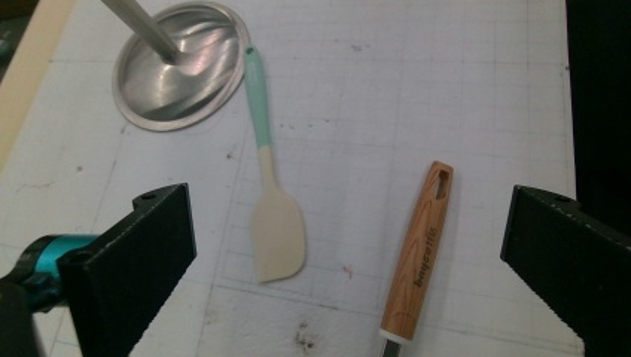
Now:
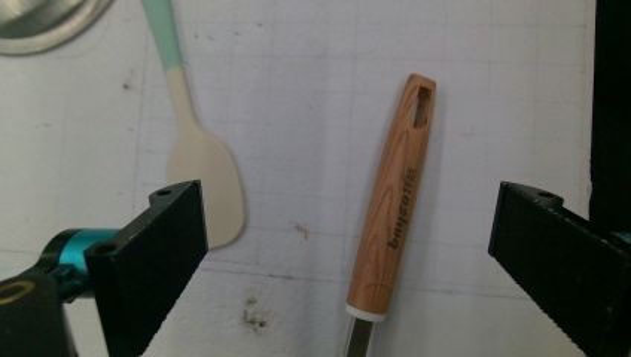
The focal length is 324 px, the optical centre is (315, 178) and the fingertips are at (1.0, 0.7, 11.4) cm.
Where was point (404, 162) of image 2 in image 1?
[427, 223]
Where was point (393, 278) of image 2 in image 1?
[418, 311]
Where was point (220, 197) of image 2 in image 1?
[288, 240]
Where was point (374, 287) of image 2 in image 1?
[402, 316]
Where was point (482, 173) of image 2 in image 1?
[490, 238]
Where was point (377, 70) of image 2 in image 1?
[409, 157]
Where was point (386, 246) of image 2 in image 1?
[412, 284]
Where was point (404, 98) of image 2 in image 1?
[428, 177]
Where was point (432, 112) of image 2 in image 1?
[450, 189]
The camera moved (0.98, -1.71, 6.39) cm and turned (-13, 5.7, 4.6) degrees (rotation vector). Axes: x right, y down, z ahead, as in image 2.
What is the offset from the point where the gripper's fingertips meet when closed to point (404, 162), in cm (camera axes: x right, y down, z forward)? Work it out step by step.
Match in image 1: (427, 223)
Lens distortion: small
With the camera's turn undone = (427, 223) rotated by (13, -5.7, -4.6) degrees = (392, 141)
Disparity in y = 141 − 162 = -21 px
Pixels from centre = 141 − 178 = -37 px
Depth = (focal length × move down − pixels from centre × move ahead) / disparity = (324 × (-1.71) − (-37) × 6.39) / (-21) = (-554.04 − (-236.43)) / (-21) = -317.61 / (-21) = 15.1 cm
Right of the camera = (x − centre x) × depth / focal length = (404 − 315) × 15.1 / 324 = 4.1 cm
Down from the camera = (y − centre y) × depth / focal length = (162 − 178) × 15.1 / 324 = -0.7 cm
Offset = (right, down, depth) − fingertips = (4.1, -0.7, 15.1) − (1.0, 0.7, 11.4) = (3.1, -1.4, 3.7) cm
Between the fingers? no
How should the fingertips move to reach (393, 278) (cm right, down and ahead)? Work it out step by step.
Match in image 1: (418, 311)
Lens distortion: small
With the camera's turn undone = (418, 311) rotated by (13, -5.7, -4.6) degrees = (385, 222)
Disparity in y = 222 − 278 = -56 px
Pixels from centre = 222 − 178 = 44 px
Depth = (focal length × move down − pixels from centre × move ahead) / disparity = (324 × (-1.71) − 44 × 6.39) / (-56) = (-554.04 − 281.16) / (-56) = -835.2 / (-56) = 14.9 cm
Right of the camera = (x − centre x) × depth / focal length = (393 − 315) × 14.9 / 324 = 3.6 cm
Down from the camera = (y − centre y) × depth / focal length = (278 − 178) × 14.9 / 324 = 4.6 cm
Offset = (right, down, depth) − fingertips = (3.6, 4.6, 14.9) − (1.0, 0.7, 11.4) = (2.6, 3.9, 3.5) cm
Between the fingers? no
